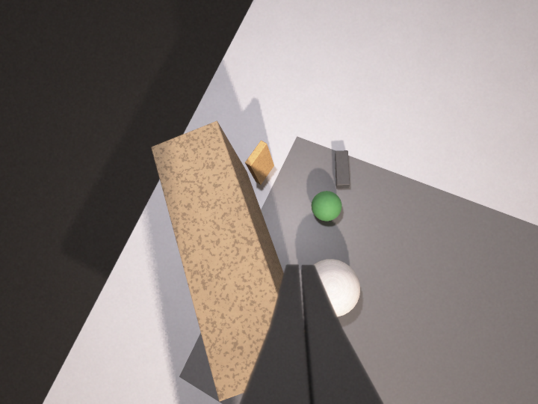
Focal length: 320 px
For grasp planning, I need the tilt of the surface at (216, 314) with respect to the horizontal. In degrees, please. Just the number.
0
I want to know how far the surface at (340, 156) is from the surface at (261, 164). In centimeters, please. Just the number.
11
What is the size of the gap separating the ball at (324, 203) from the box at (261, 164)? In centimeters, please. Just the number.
8
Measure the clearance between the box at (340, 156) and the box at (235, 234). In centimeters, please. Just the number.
11
